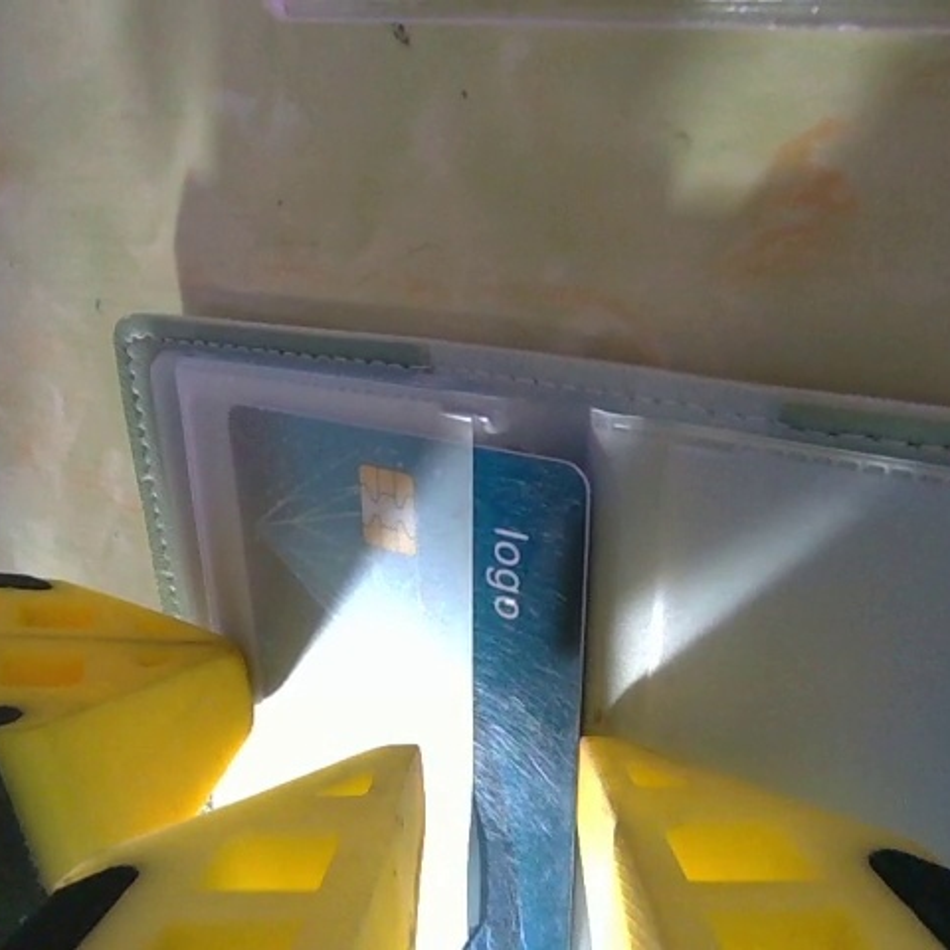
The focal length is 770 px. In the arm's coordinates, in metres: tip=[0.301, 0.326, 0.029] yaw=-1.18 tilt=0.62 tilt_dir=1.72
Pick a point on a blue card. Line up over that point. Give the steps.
Blue card: at (531, 574)
Spot straight below the gripper: (542, 736)
Offset right in the image: about -0.001 m
Offset up in the image: about 0.023 m
Image right, in the arm's axes = (cos(yaw), sin(yaw)) = (cos(-1.18), sin(-1.18)) = (0.381, -0.925)
Image up, in the arm's axes = (-sin(yaw), cos(yaw)) = (0.925, 0.381)
Move = offset right * image right + offset up * image up = -0.001 * (0.381, -0.925) + 0.023 * (0.925, 0.381) = (0.021, 0.010) m
New position = tip + move = (0.301, 0.326) + (0.021, 0.010) = (0.322, 0.336) m
Length of the move = sqrt(0.021^2 + 0.010^2) = 0.023 m
Lined up before the move (within 0.02 m)? 0.023 >= 0.02, so no
